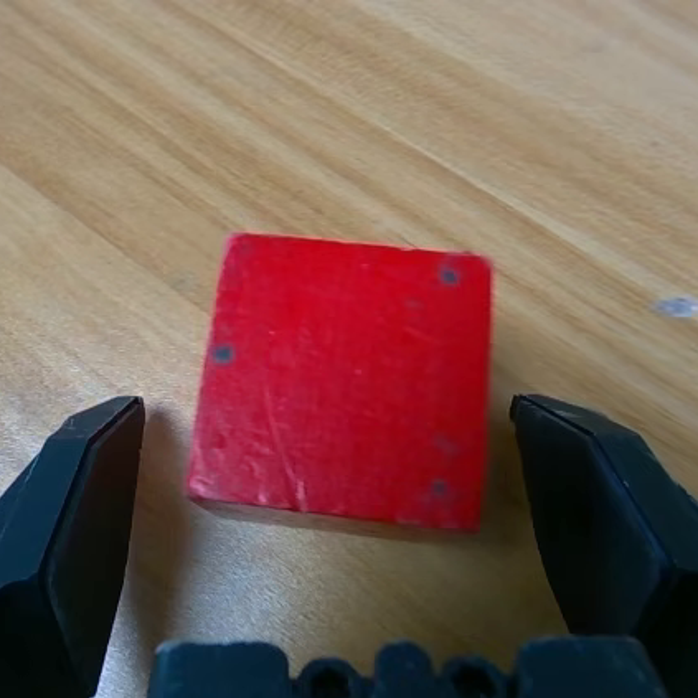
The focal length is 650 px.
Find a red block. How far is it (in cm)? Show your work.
Position in the image: (344, 378)
Opposite edges: (204, 361), (489, 395)
Span in pixels = sqrt((489 - 204)**2 + (395 - 361)**2) = 287 px
Real span ~ 4.5 cm
Distance from the camera = focal length * real span / span in pixels = 650 * 4.5 / 287 = 10.2 cm
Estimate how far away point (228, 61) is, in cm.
16.5
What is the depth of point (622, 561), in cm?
8.8
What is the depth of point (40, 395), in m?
0.142
